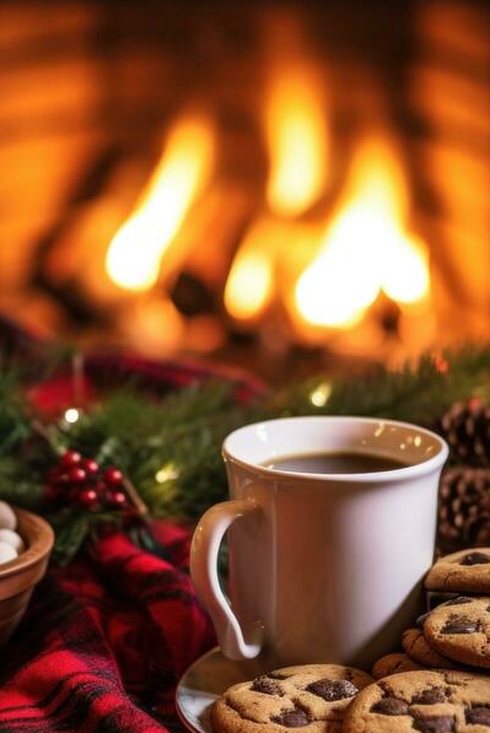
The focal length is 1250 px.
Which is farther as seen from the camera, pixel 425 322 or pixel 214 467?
pixel 425 322

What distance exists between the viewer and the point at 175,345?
1909 millimetres

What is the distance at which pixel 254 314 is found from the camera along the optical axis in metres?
1.87

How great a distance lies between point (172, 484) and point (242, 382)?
21 centimetres

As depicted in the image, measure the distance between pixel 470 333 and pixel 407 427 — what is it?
124 centimetres

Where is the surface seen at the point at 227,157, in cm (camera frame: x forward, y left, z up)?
(199, 3, 33)

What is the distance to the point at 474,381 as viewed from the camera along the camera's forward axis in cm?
96

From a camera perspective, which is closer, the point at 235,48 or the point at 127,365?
the point at 127,365

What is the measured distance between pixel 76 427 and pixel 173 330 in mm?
1064

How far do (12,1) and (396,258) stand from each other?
0.70 meters

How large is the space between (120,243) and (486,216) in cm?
55

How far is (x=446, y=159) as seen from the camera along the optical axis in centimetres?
196

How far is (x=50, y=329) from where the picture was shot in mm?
1948

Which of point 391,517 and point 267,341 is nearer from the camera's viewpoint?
point 391,517

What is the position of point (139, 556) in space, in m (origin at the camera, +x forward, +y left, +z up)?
(0.76, 0.06, -0.12)

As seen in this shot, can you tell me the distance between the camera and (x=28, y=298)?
197 cm

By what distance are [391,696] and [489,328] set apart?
4.54 feet

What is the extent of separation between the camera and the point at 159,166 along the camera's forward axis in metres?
1.96

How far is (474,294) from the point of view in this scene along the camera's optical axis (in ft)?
6.34

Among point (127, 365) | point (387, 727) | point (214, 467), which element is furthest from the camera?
point (127, 365)

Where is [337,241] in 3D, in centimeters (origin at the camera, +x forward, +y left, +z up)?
(192, -14, 19)

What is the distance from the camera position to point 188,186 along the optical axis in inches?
77.0

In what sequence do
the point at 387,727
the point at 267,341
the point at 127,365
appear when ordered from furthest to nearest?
the point at 267,341, the point at 127,365, the point at 387,727
